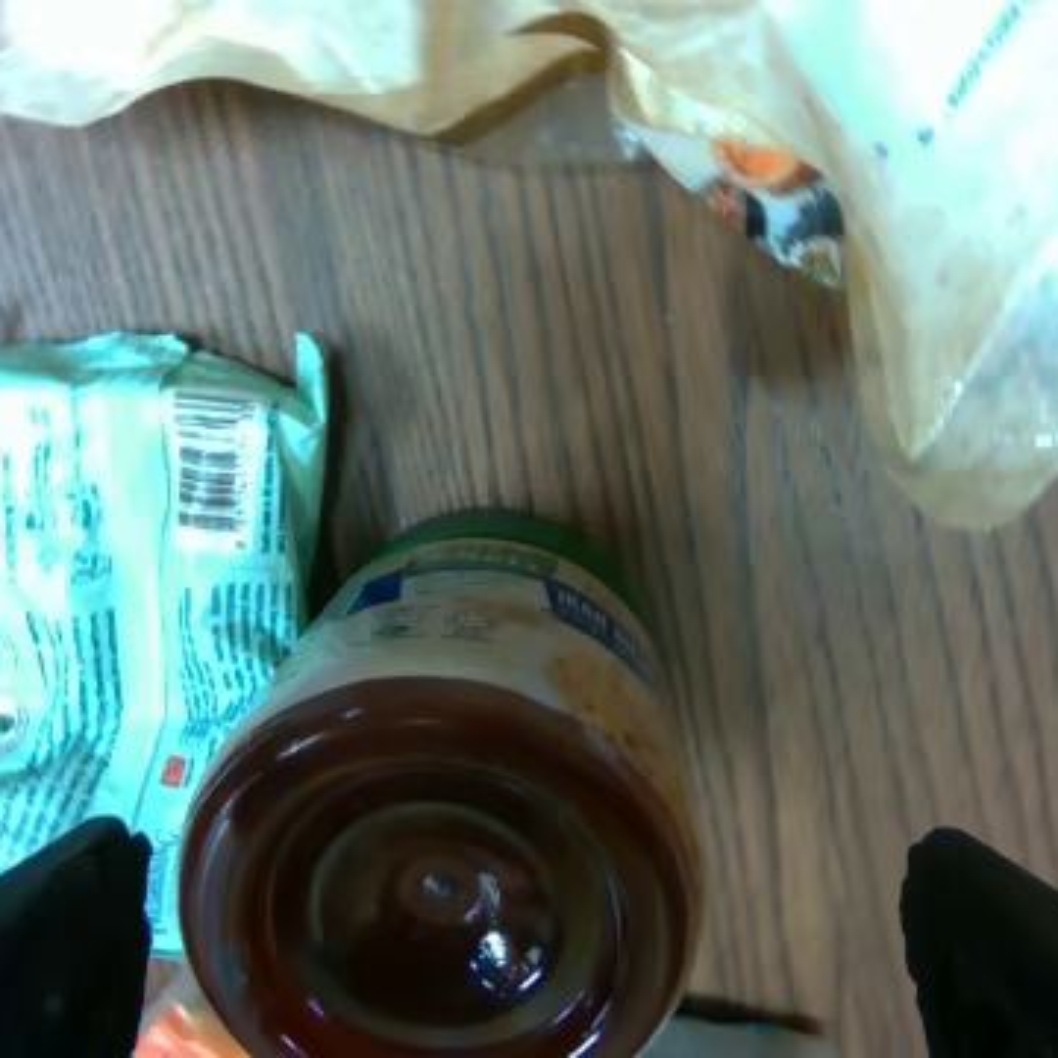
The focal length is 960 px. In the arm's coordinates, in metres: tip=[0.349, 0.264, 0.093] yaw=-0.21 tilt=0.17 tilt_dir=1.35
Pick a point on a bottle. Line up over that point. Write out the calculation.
Bottle: at (445, 865)
Where the gripper would land: (549, 788)
Gap right in the picture ≈ -0.013 m
Gap up in the picture ≈ -0.012 m
Picture right, in the arm's axes = (cos(yaw), sin(yaw)) = (cos(-0.21), sin(-0.21)) = (0.978, -0.208)
Picture up, in the arm's axes = (-sin(yaw), cos(yaw)) = (0.208, 0.978)
Move = gap right × picture right + gap up × picture up = -0.013 × (0.978, -0.208) + (-0.012) × (0.208, 0.978) = (-0.015, -0.009) m
Goal = tip + move = (0.349, 0.264) + (-0.015, -0.009) = (0.334, 0.255) m
Distance to move = √((-0.015)² + (-0.009)²) = 0.017 m
Lined up already (within 0.02 m)? 0.017 < 0.02, so yes
